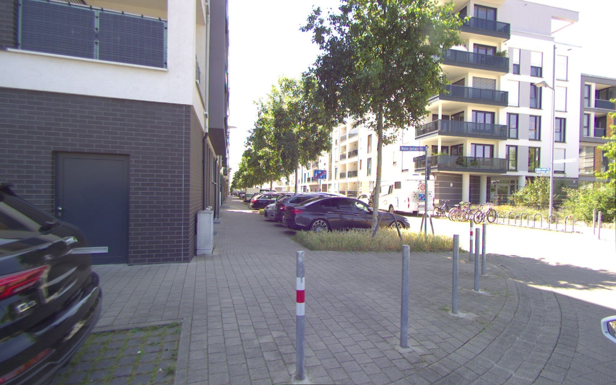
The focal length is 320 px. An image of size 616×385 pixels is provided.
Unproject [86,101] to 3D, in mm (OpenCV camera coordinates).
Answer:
(-4003, -1604, 5655)

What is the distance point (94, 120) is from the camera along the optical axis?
18.7ft

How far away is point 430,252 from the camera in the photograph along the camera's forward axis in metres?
8.09

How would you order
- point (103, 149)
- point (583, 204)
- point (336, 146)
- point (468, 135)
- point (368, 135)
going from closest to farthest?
point (103, 149), point (583, 204), point (468, 135), point (368, 135), point (336, 146)

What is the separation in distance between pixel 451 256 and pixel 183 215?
6203 millimetres

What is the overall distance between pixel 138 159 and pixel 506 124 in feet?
104

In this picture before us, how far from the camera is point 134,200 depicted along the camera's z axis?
5907mm

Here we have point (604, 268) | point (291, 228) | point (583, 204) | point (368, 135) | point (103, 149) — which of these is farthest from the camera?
point (368, 135)

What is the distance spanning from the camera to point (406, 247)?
28.8 ft

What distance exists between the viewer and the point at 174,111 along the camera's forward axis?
20.0 feet

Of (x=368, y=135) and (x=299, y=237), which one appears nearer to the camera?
(x=299, y=237)

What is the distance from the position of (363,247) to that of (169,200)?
4845mm

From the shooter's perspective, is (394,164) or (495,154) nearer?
(495,154)

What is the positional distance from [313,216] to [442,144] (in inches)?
931

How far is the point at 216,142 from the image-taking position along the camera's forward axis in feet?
42.9

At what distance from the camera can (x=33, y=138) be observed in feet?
17.6

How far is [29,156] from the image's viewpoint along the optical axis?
5394 millimetres

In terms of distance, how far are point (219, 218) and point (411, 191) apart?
44.4ft

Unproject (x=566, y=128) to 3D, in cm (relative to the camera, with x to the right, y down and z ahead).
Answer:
(2467, -614, 3047)

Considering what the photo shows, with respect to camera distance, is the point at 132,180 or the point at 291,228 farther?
the point at 291,228

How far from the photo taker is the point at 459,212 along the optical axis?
18.4 meters

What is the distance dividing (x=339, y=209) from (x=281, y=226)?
2.54 metres

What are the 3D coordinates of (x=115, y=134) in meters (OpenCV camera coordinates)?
(-3.59, -1.06, 5.80)
